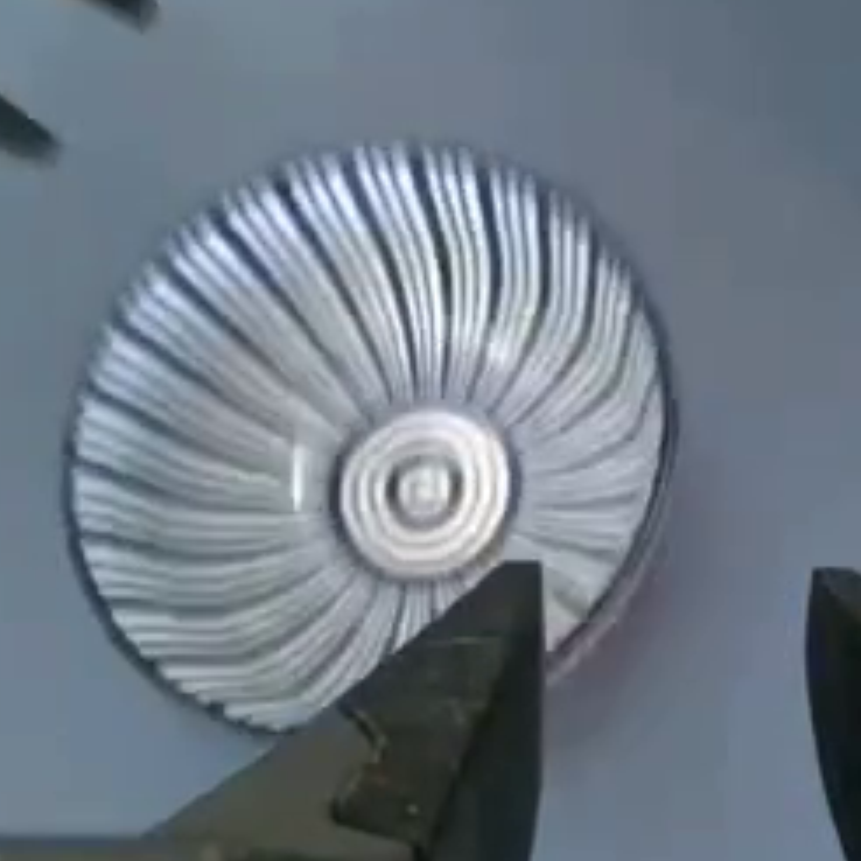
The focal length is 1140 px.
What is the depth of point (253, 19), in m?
0.330
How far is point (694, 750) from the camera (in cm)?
22.2
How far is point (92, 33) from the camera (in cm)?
34.0
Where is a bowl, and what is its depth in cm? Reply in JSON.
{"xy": [369, 442], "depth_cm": 25.6}
